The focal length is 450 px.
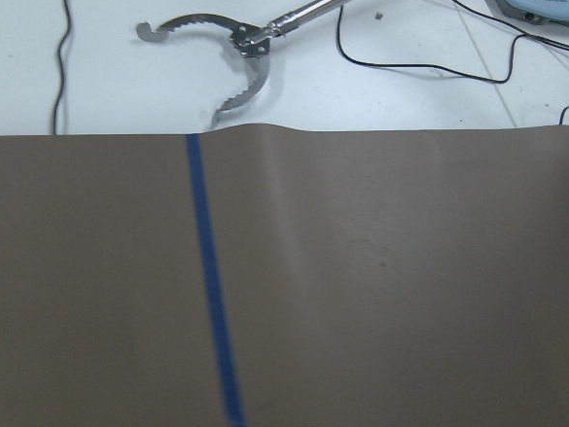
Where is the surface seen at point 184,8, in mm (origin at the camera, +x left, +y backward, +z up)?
(122, -552, 251)

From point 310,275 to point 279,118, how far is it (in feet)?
0.803

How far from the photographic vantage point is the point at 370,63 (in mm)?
570

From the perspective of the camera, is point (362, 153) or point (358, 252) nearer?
point (358, 252)

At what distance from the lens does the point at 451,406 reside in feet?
0.932

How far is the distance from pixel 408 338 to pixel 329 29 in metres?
0.431

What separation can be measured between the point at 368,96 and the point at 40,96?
35.7 centimetres

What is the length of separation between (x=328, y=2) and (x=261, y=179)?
326 millimetres

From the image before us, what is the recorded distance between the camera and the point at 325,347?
285 mm

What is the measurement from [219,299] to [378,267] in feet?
0.373

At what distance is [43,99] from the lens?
45.3 centimetres

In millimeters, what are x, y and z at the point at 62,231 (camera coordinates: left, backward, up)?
(141, -288, -12)

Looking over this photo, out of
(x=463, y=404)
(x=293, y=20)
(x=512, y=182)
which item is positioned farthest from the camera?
(x=293, y=20)

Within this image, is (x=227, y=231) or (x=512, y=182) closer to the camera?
(x=227, y=231)

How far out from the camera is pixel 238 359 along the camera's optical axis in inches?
10.72

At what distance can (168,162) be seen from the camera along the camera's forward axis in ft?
1.066

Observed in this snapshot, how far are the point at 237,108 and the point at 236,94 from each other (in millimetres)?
20

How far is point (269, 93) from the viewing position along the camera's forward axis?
1.689 feet

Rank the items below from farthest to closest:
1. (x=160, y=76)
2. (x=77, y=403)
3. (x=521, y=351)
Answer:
1. (x=160, y=76)
2. (x=521, y=351)
3. (x=77, y=403)

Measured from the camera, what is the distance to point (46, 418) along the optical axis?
9.47 inches

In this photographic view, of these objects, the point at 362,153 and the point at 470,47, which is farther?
the point at 470,47

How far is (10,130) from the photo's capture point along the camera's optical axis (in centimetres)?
42.9

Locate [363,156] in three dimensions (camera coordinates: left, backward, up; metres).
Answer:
(-0.063, -0.362, 0.046)
